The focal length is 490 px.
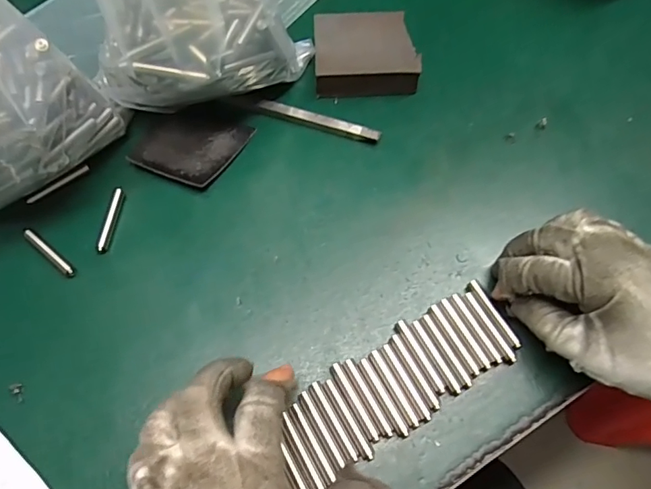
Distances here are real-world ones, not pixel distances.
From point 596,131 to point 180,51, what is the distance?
313mm

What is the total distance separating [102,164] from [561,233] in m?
0.316

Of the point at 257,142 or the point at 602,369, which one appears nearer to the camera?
the point at 602,369

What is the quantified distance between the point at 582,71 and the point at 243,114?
0.285 m

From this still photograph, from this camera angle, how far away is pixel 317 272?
33.2 cm

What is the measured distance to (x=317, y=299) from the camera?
1.060ft

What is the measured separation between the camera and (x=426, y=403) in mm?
286

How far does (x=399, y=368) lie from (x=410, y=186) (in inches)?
5.24

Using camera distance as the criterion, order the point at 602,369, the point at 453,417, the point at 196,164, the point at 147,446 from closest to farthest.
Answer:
the point at 147,446 → the point at 602,369 → the point at 453,417 → the point at 196,164

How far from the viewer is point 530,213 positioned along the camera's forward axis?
0.346m

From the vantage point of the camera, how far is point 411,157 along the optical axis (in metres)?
0.369

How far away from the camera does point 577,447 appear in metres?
0.987

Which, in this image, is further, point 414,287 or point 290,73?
point 290,73

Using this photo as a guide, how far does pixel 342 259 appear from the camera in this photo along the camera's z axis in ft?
1.103

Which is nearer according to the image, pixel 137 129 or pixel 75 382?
pixel 75 382

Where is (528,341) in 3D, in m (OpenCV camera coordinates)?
(0.123, 0.059, 0.301)

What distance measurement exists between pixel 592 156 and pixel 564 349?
0.562ft

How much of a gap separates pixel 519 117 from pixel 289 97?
0.185 meters

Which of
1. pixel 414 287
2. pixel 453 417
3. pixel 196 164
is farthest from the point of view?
pixel 196 164

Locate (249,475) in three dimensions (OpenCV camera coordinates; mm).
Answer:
(-34, 102, 218)

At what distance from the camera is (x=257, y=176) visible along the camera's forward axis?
14.43 inches

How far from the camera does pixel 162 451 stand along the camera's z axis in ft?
0.748

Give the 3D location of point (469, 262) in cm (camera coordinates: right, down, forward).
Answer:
(9.6, 1.2, 33.1)
